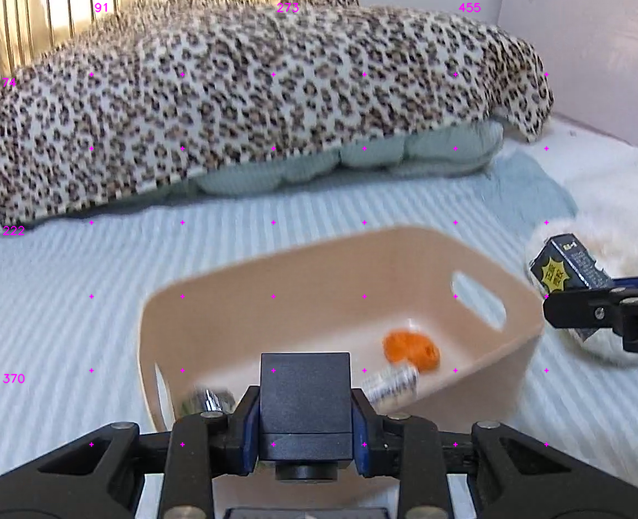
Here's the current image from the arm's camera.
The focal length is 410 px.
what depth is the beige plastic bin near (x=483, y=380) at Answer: 9.9 in
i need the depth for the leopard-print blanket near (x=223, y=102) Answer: 27.6 in
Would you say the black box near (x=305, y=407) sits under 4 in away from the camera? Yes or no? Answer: no
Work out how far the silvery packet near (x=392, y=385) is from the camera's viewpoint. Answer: 12.7 in
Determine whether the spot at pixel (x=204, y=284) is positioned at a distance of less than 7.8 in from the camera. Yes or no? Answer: no
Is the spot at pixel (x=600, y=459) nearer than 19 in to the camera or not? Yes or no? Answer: yes
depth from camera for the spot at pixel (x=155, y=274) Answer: 22.3 in
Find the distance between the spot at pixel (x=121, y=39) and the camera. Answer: 30.6 in
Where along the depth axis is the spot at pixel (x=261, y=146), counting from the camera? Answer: 29.5 in
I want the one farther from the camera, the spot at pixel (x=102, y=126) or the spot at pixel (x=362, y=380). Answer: the spot at pixel (x=102, y=126)
